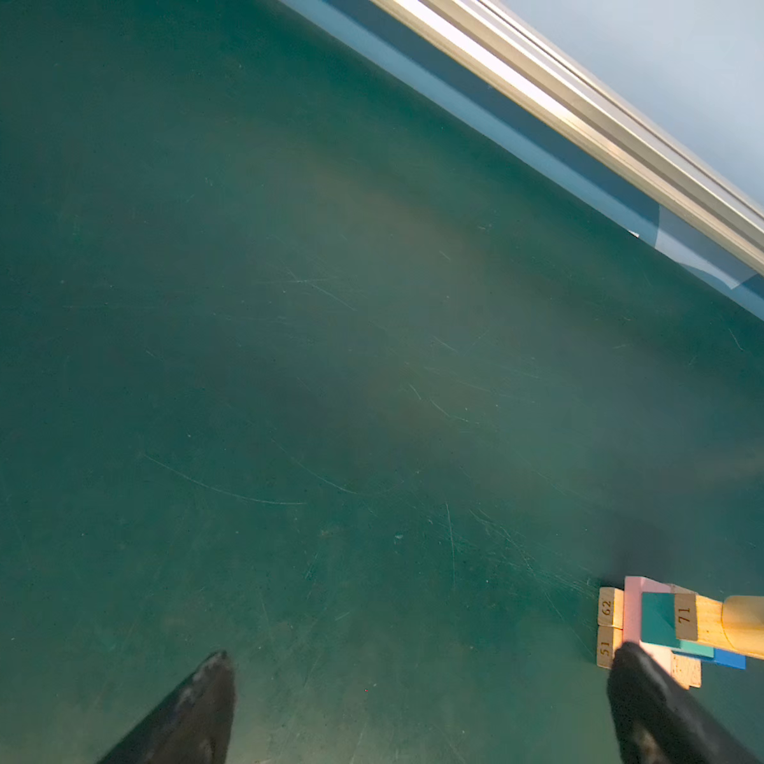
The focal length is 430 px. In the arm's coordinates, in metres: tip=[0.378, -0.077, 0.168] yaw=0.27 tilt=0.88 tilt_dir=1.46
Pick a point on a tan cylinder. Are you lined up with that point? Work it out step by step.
Tan cylinder: pixel (748, 619)
Where the gripper would land if lowered straight down: (297, 613)
Offset right in the picture ≈ 0.238 m
Offset up in the picture ≈ -0.005 m
Picture right, in the arm's axes = (cos(yaw), sin(yaw)) = (cos(0.27), sin(0.27)) = (0.964, 0.267)
Picture up, in the arm's axes = (-sin(yaw), cos(yaw)) = (-0.267, 0.964)
Move = offset right * picture right + offset up * picture up = 0.238 * (0.964, 0.267) + (-0.005) * (-0.267, 0.964) = (0.231, 0.059) m
New position = tip + move = (0.378, -0.077) + (0.231, 0.059) = (0.609, -0.018) m
Distance to move = sqrt(0.231^2 + 0.059^2) = 0.238 m
Lined up (within 0.02 m)? 0.238 >= 0.02, so no
